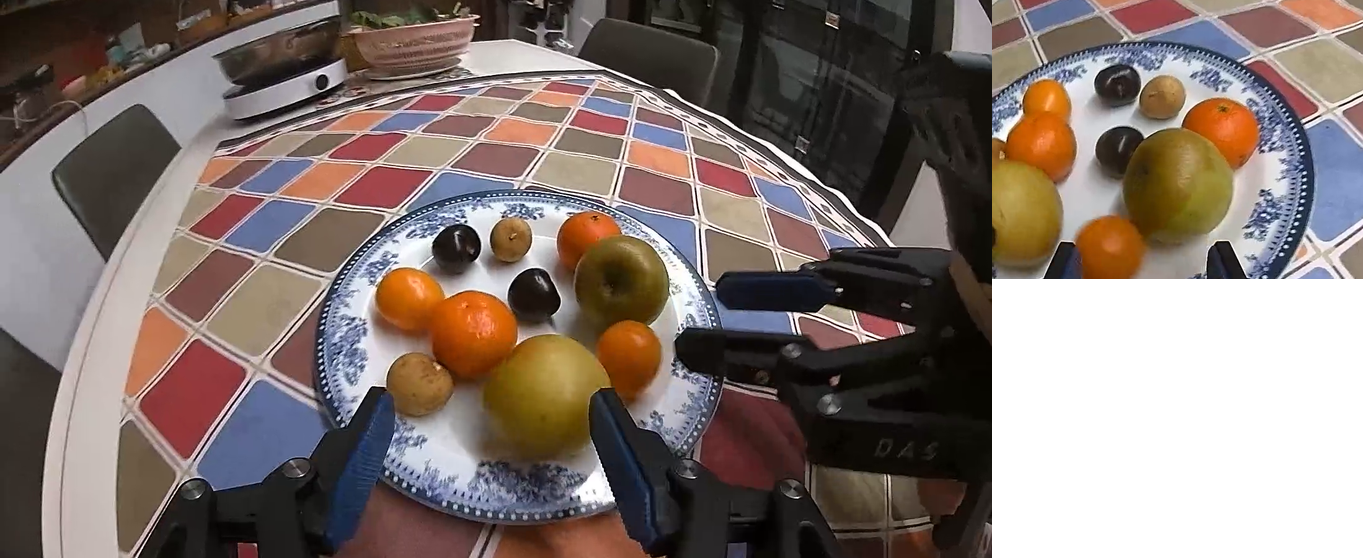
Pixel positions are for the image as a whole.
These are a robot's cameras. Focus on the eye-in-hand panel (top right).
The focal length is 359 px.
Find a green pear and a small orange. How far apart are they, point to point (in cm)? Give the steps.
Green pear: at (1178, 185), depth ≈ 13.6 cm
Small orange: at (1110, 252), depth ≈ 13.7 cm
Gap across the image ≈ 3.7 cm
Depth gap = 13.7 - 13.6 = 0.1 cm
Straight-line distance = √(gap across the image² + depth gap²) = √(3.7² + 0.1²) = 3.7 cm
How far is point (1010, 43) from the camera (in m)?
0.330
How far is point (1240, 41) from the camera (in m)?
0.277
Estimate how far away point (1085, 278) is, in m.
0.140
